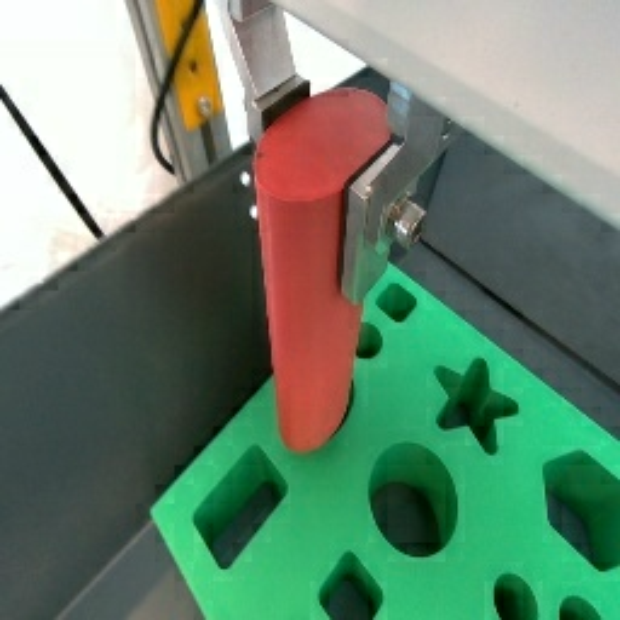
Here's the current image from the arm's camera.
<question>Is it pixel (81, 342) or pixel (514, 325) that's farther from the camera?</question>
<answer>Pixel (514, 325)</answer>
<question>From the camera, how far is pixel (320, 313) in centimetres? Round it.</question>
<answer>Roughly 15 centimeters</answer>
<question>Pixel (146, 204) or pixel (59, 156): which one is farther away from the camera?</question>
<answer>Pixel (146, 204)</answer>
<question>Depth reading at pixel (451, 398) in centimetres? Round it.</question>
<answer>Roughly 28 centimeters</answer>
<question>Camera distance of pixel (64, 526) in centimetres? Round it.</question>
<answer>Roughly 24 centimeters</answer>
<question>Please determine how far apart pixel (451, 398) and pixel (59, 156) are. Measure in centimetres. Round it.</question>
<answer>Roughly 32 centimeters</answer>
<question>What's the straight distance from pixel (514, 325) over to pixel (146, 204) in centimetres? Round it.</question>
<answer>Roughly 34 centimeters</answer>
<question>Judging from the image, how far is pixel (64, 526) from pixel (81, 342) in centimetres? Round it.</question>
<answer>Roughly 9 centimeters</answer>
